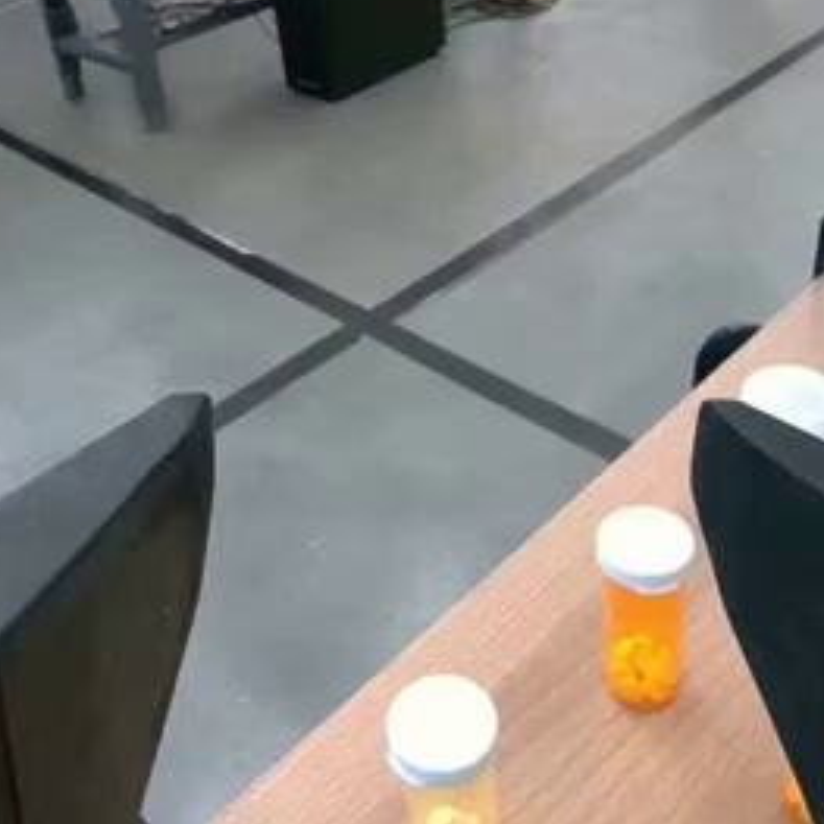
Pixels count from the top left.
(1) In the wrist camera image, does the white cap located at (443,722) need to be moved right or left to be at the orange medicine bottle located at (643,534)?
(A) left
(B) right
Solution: B
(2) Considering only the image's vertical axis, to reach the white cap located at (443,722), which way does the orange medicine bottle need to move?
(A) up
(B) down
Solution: B
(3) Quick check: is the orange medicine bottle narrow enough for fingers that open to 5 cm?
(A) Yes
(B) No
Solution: A
